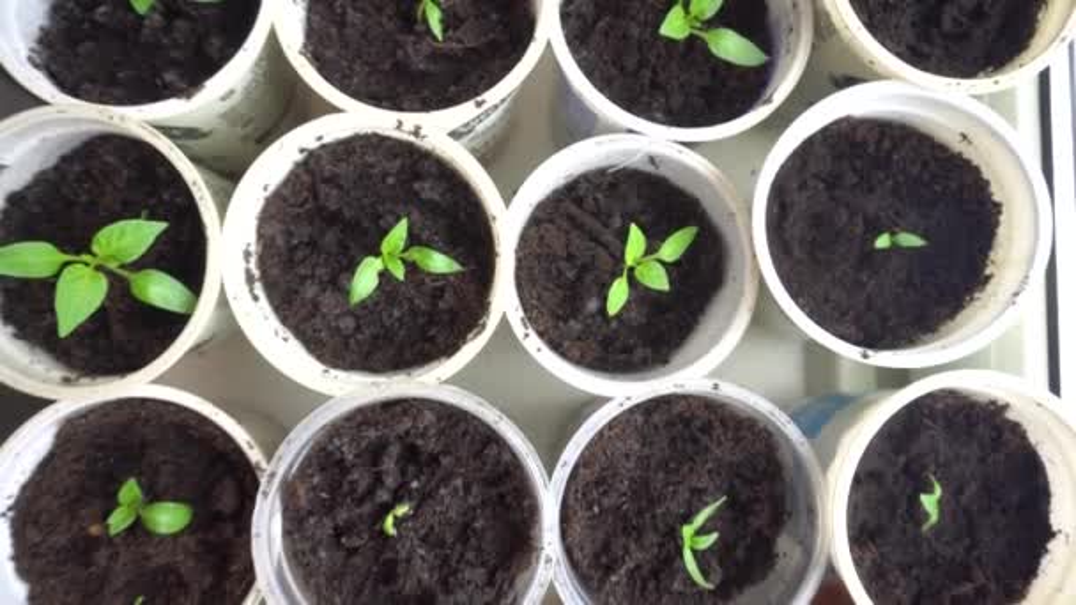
What's the grasp width for the green leaf @ 126,239 (millimeters)? A rough figure will do. Digits only.
10

What would you say the width of the white plastic cup @ 1004,181 is (millimeters)? A rough figure will do. Digits only.
77

Give me the direct distance from the white plastic cup @ 1004,181 to the green leaf @ 126,239. [millimeters] A rough figure will do. Digits only.
234

